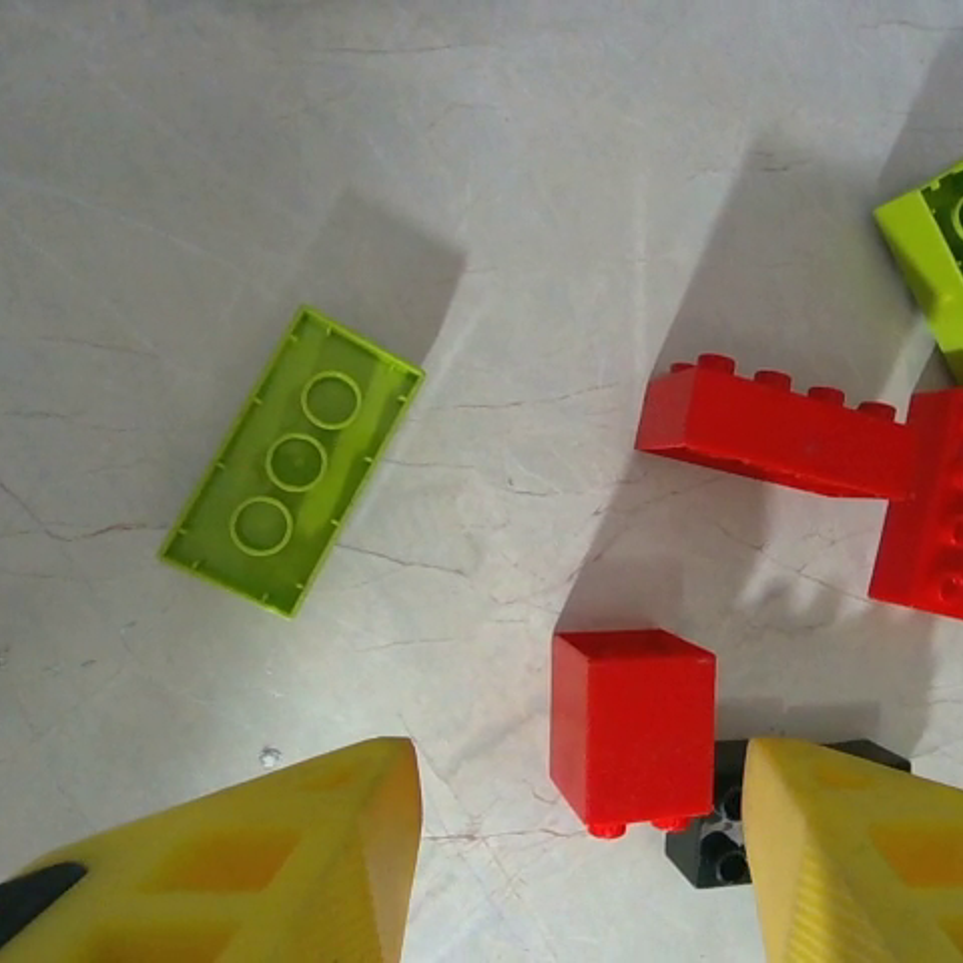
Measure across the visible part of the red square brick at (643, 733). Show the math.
Real span ≈ 4.1 cm
Edges: (550, 733), (715, 733)
Span in the image = 715 - 550 = 165 px
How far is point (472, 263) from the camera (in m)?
0.198
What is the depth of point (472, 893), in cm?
20.0
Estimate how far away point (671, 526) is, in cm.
21.5
